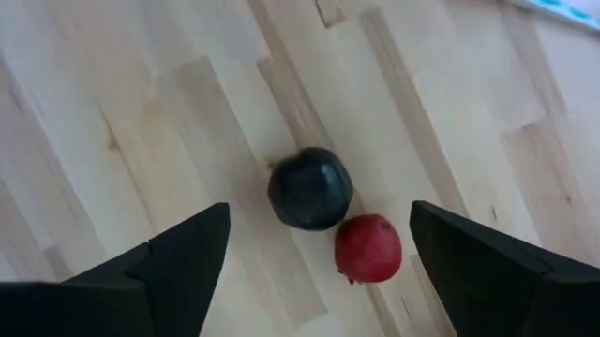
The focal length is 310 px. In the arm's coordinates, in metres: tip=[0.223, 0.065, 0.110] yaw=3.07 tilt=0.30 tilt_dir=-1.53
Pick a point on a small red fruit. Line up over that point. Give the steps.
Small red fruit: at (368, 247)
Going straight down, the gripper lands at: (319, 188)
Gap right in the image: about 0.032 m
Gap up in the image: about -0.038 m
Image right, in the arm's axes = (cos(yaw), sin(yaw)) = (cos(3.07), sin(3.07)) = (-0.997, 0.072)
Image up, in the arm's axes = (-sin(yaw), cos(yaw)) = (-0.072, -0.997)
Move = gap right * image right + gap up * image up = 0.032 * (-0.997, 0.072) + (-0.038) * (-0.072, -0.997) = (-0.029, 0.040) m
New position = tip + move = (0.223, 0.065) + (-0.029, 0.040) = (0.194, 0.105) m
Distance to move = sqrt((-0.029)^2 + 0.040^2) = 0.049 m
Lined up already (within 0.02 m)? 0.049 >= 0.02, so no
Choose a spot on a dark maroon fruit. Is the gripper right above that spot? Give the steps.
Dark maroon fruit: at (311, 188)
Going straight down, the gripper lands at: (319, 188)
Gap right in the image: about -0.005 m
Gap up in the image: about 0.000 m
Image right, in the arm's axes = (cos(yaw), sin(yaw)) = (cos(3.07), sin(3.07)) = (-0.997, 0.072)
Image up, in the arm's axes = (-sin(yaw), cos(yaw)) = (-0.072, -0.997)
Move = gap right * image right + gap up * image up = -0.005 * (-0.997, 0.072) + 0.000 * (-0.072, -0.997) = (0.005, 0.000) m
New position = tip + move = (0.223, 0.065) + (0.005, 0.000) = (0.228, 0.065) m
Distance to move = sqrt(0.005^2 + 0.000^2) = 0.005 m
Lined up (within 0.02 m)? 0.005 < 0.02, so yes
